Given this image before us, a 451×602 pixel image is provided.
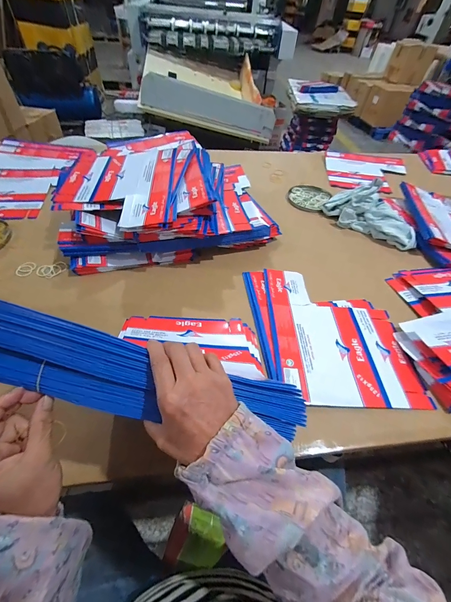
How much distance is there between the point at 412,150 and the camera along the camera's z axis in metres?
1.47

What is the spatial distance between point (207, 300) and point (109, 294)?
0.737 feet

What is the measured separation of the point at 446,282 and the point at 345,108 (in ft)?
6.19

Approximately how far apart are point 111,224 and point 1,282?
272 mm

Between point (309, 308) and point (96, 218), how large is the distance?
54.4 centimetres

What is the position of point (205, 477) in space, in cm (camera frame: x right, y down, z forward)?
(-1.8, 15.6, 23.2)

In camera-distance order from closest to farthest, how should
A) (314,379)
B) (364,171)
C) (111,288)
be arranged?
1. (314,379)
2. (111,288)
3. (364,171)

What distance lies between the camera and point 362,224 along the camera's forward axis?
0.83 m

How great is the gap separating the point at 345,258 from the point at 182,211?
484 millimetres

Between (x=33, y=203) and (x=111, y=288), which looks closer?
(x=111, y=288)

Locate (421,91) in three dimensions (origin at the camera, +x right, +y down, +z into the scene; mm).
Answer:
(1064, -1134, 1426)

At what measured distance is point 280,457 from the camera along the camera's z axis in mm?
251

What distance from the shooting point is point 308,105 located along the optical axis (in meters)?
1.91

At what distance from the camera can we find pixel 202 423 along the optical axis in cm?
24.4

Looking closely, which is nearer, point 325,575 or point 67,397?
point 325,575

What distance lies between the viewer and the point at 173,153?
735mm

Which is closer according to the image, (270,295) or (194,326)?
(194,326)

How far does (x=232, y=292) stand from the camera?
0.64m

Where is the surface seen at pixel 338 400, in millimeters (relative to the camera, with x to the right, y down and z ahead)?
(206, 181, 481)

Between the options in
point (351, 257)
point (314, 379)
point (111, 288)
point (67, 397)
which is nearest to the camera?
point (67, 397)

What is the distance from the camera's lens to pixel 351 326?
59.1 cm

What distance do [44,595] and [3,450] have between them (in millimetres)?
128

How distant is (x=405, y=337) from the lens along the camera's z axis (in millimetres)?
560
